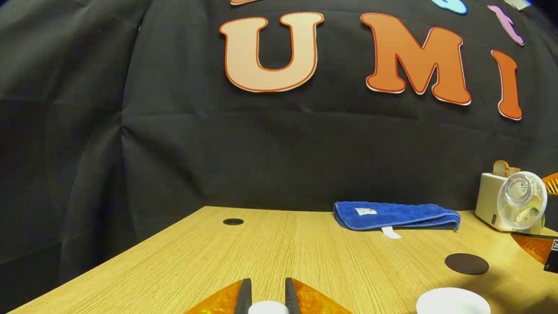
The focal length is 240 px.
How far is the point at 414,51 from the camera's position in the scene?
1.816 ft

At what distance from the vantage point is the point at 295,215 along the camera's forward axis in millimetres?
666

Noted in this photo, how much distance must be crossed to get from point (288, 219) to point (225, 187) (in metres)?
0.229

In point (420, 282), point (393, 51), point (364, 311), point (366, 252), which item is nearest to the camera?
point (364, 311)

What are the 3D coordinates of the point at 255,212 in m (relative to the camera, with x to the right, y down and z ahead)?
(-0.071, 0.190, 0.685)

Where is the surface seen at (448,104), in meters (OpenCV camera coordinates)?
(0.526, -0.205, 0.563)

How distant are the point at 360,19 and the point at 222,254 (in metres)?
0.814

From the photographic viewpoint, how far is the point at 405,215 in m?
0.558

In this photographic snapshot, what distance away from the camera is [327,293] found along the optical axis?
10.41 inches

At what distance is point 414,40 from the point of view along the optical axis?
546 mm

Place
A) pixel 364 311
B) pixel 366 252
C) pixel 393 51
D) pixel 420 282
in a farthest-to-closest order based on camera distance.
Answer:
pixel 393 51
pixel 366 252
pixel 420 282
pixel 364 311

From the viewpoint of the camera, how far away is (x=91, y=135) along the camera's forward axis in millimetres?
462

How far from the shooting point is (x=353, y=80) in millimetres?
621

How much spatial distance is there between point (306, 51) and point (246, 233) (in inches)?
23.27

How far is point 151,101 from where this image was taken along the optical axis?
2.043 ft

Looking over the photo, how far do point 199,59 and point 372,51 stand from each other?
525mm

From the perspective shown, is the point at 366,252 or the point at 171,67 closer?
the point at 366,252

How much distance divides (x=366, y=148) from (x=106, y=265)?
0.697 metres

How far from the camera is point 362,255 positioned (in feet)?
1.286

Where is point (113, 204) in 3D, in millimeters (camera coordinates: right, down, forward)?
(-478, 140, 534)

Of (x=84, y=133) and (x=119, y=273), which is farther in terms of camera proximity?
(x=84, y=133)

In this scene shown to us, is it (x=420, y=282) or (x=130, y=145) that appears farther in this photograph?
(x=130, y=145)

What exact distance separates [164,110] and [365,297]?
72.2cm
